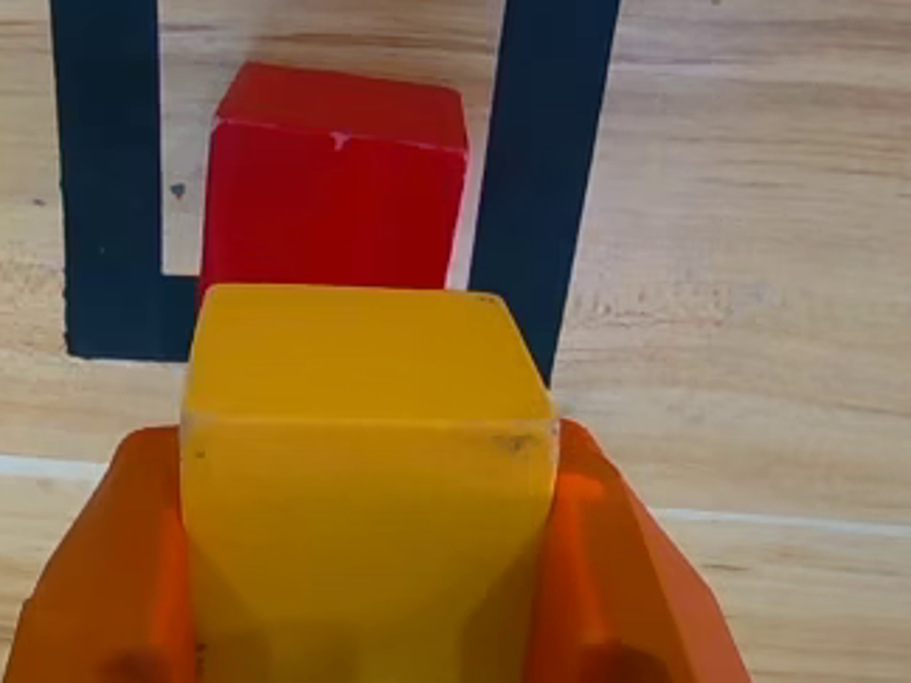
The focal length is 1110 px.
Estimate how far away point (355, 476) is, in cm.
12.0
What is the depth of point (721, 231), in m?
0.212
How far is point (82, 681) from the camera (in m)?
0.098
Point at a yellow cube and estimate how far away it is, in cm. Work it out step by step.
Position in the image: (366, 428)
Edges: (184, 500), (546, 513)
Apparent span = sqrt((546 - 184)^2 + (513 - 500)^2) = 362 px
True span: about 4.0 cm
Depth = focal length * true span / apparent span = 1110 * 4.0 / 362 = 12.3 cm
